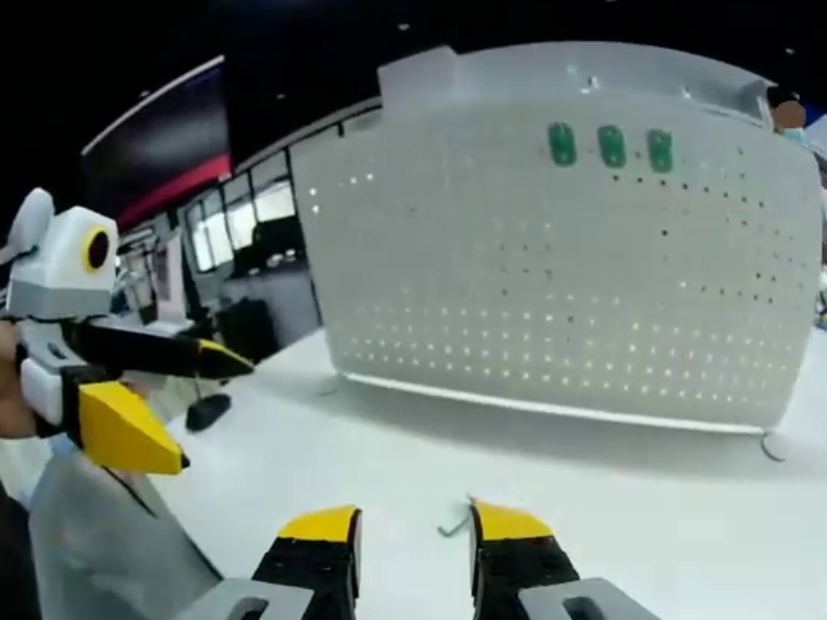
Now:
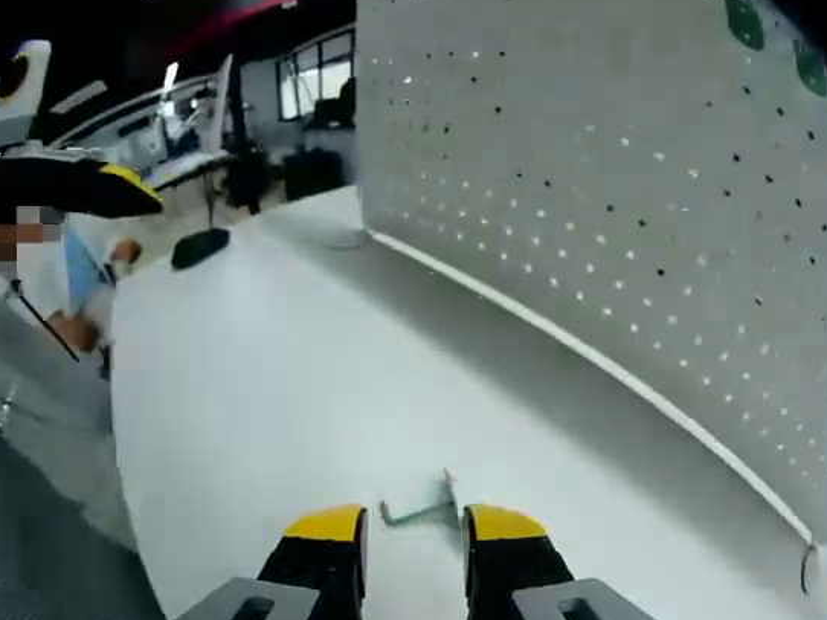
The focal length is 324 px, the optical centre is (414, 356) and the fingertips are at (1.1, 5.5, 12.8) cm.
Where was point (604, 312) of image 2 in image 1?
[562, 380]
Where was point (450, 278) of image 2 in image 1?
[424, 390]
